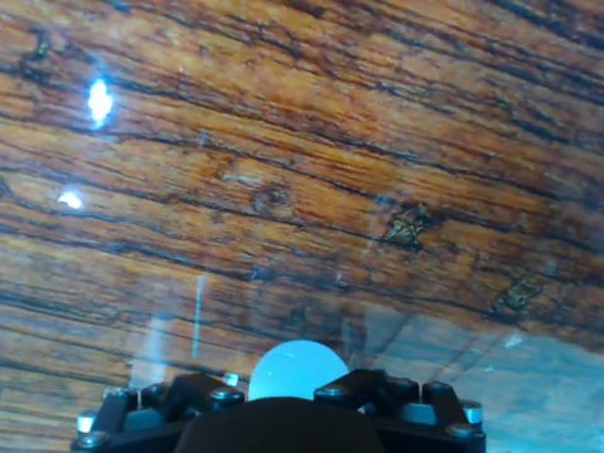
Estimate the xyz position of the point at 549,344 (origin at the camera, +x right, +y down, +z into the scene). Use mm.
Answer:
(132, 63, 308)

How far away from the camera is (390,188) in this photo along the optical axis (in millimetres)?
230

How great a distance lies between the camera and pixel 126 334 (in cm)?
28.0

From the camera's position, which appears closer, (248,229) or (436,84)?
(436,84)

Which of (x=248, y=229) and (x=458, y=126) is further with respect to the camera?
(x=248, y=229)

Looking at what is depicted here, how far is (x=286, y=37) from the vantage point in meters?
0.185

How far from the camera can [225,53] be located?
0.614 ft

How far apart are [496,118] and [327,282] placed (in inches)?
4.08

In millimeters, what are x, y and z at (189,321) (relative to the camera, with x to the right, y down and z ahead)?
(-55, 46, 278)

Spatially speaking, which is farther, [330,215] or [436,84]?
[330,215]

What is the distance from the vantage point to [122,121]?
0.201 m

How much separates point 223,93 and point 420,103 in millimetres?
70

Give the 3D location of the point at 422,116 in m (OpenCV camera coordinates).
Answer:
(0.044, -0.040, 0.208)

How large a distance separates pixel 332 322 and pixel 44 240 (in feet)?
0.456

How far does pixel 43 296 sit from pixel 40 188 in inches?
2.50

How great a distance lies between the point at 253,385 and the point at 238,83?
0.448 feet

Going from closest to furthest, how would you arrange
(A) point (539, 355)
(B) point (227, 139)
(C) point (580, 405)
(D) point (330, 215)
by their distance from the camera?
(B) point (227, 139) → (D) point (330, 215) → (A) point (539, 355) → (C) point (580, 405)

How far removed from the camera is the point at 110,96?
19.4cm

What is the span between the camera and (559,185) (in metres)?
0.235

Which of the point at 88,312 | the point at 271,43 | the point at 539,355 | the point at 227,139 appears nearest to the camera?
the point at 271,43

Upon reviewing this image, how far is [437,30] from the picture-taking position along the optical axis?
0.187 m

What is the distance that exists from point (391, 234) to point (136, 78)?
0.123 metres

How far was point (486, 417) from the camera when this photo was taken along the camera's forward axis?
35.6 cm
